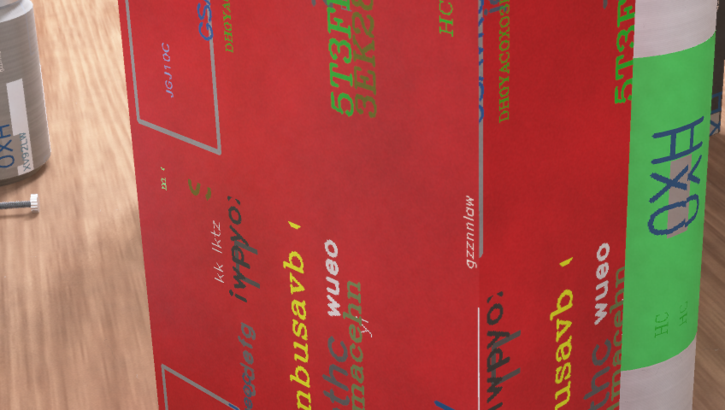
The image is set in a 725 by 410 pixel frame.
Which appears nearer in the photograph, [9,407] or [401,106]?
[401,106]

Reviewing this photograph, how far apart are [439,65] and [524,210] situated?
0.05 m

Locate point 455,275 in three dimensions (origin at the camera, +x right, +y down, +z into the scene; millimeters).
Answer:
(24, 19, 389)

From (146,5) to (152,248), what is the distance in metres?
0.09

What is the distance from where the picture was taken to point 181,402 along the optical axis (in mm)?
516

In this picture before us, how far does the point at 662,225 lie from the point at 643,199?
0.01 m

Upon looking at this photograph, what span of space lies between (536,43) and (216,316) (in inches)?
6.39

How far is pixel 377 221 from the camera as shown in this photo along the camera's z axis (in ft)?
1.33

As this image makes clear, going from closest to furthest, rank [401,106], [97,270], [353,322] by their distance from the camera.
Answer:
1. [401,106]
2. [353,322]
3. [97,270]

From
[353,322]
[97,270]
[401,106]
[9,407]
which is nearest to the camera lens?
[401,106]

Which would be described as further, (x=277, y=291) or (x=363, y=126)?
(x=277, y=291)

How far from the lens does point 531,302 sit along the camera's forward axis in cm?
40.0

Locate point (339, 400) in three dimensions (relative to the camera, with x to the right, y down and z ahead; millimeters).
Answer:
(-7, 59, 444)

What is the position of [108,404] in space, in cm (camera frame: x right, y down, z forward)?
(-9.8, 7.7, 56.9)

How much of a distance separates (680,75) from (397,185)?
4.69 inches

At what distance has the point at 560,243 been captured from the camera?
1.319ft

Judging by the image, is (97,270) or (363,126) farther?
(97,270)

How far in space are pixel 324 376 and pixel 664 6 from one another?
0.15 m

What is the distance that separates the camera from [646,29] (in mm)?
453

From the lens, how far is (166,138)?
474mm

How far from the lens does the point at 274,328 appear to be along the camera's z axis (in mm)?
459

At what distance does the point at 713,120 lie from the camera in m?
0.81

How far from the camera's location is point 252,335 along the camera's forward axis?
1.541ft
